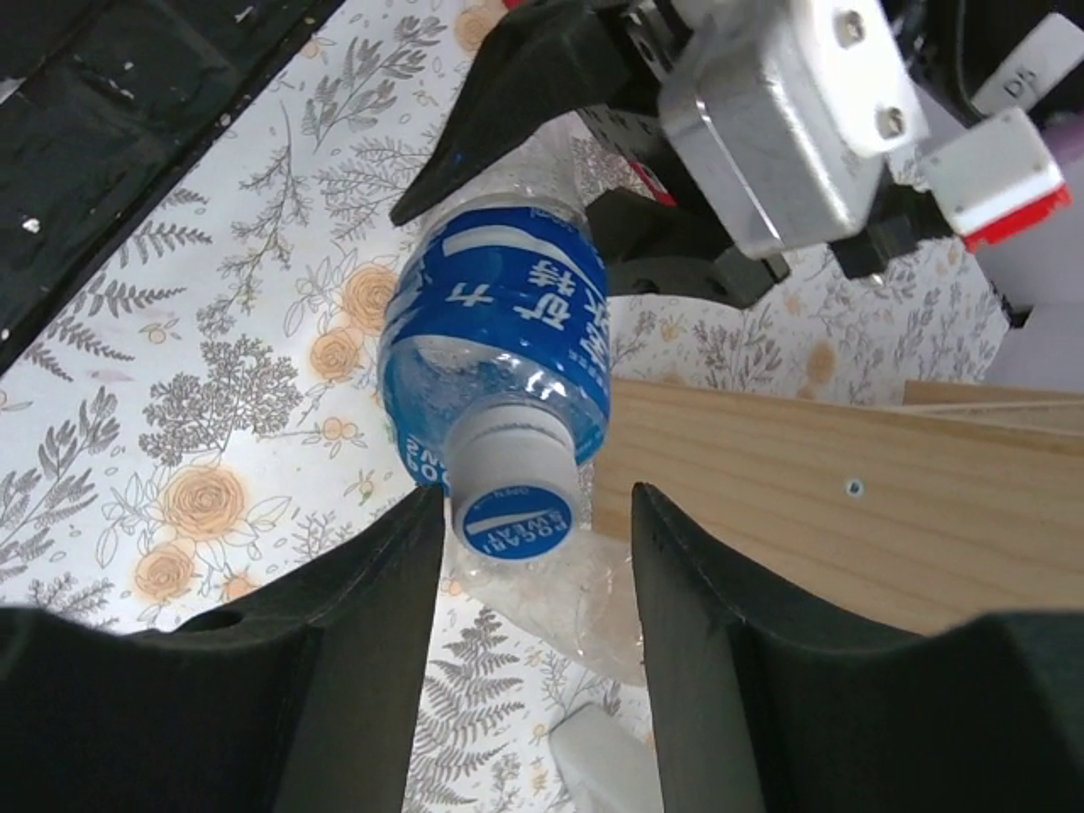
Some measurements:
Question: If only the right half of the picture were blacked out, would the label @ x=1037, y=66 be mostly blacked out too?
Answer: yes

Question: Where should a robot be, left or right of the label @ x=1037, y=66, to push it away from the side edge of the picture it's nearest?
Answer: right

